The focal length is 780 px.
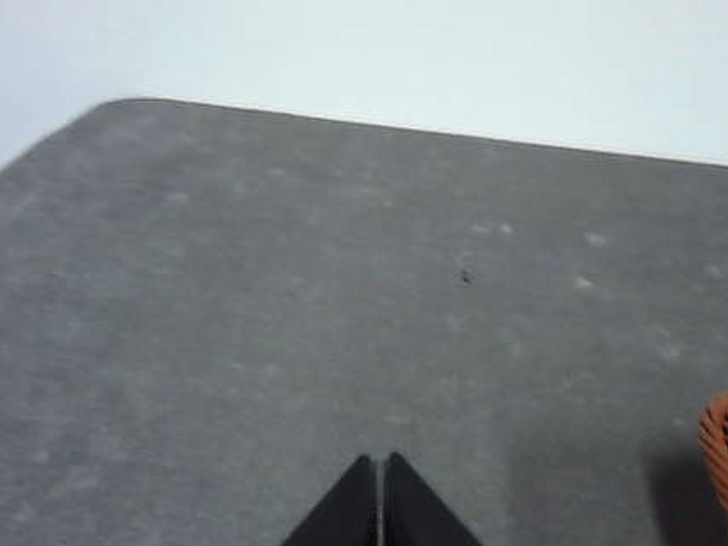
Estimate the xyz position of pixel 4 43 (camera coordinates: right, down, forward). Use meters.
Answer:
(-0.342, -0.219, 0.762)

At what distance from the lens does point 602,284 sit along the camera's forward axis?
0.511 meters

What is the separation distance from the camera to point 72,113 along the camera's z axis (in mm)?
789

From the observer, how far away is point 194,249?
508 mm

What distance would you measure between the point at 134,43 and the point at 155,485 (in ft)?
1.758

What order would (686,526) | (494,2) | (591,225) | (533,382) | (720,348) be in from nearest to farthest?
1. (686,526)
2. (533,382)
3. (720,348)
4. (591,225)
5. (494,2)

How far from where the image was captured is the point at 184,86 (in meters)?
0.762

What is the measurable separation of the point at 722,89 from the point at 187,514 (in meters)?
0.621

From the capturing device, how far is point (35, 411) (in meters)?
0.360

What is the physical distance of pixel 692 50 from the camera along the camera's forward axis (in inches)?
27.37

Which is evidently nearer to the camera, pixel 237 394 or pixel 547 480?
pixel 547 480

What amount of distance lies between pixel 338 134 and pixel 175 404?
420mm

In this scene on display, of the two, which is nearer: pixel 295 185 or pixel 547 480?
pixel 547 480

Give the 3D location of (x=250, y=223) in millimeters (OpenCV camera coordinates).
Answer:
(-79, -35, 550)

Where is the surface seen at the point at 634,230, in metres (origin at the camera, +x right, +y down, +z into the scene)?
(0.208, -0.033, 0.592)

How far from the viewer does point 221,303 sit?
453mm

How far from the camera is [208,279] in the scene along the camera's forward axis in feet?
1.561

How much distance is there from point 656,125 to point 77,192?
0.515 meters

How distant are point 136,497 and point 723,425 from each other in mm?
231

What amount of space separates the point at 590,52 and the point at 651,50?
5.4 cm

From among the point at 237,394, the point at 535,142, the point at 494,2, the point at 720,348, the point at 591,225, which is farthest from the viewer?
the point at 535,142

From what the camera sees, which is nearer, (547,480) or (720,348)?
(547,480)

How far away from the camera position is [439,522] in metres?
0.101
